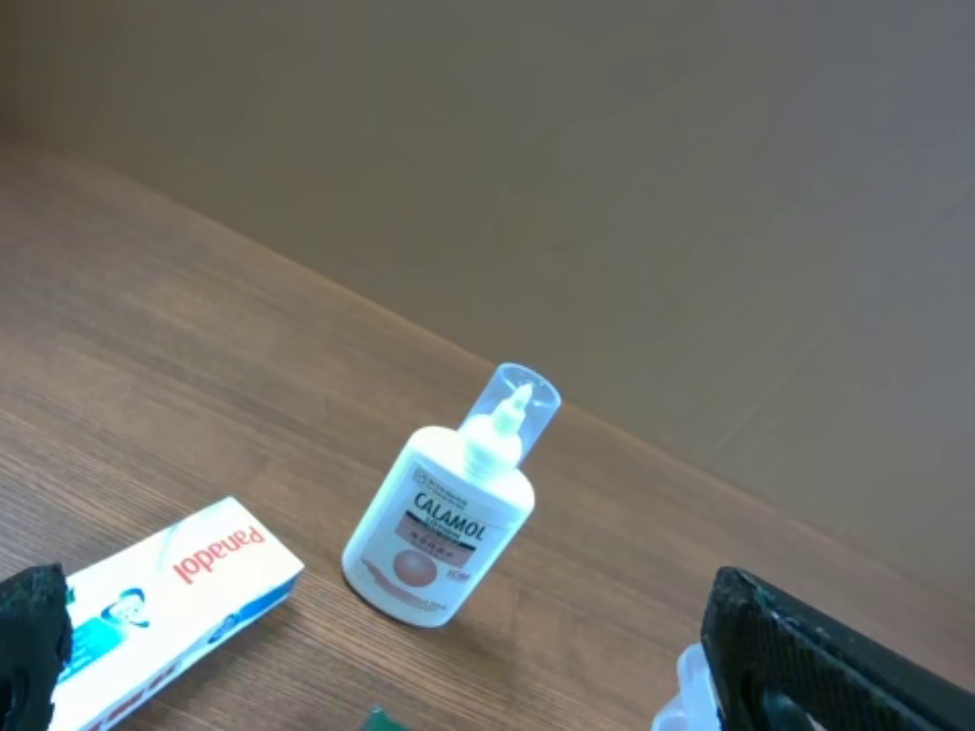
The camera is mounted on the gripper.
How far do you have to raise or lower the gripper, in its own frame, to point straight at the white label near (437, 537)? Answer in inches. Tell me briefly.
It's 4.9 inches down.
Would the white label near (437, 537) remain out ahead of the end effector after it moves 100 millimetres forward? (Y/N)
Y
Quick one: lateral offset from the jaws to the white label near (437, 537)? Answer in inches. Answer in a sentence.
In the left-right direction, the white label near (437, 537) is displaced from the claw by 0.8 inches right.
